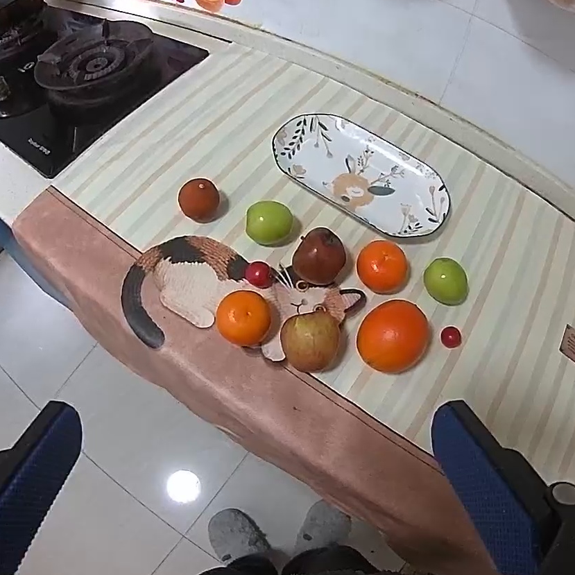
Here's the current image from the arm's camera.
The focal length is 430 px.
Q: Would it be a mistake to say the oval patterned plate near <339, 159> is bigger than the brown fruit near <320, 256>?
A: No
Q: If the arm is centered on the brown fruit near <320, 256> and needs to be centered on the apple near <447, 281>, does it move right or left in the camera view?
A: Right
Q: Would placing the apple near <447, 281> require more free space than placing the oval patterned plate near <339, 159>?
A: No
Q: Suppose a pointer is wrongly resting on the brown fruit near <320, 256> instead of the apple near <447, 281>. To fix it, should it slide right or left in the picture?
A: Right
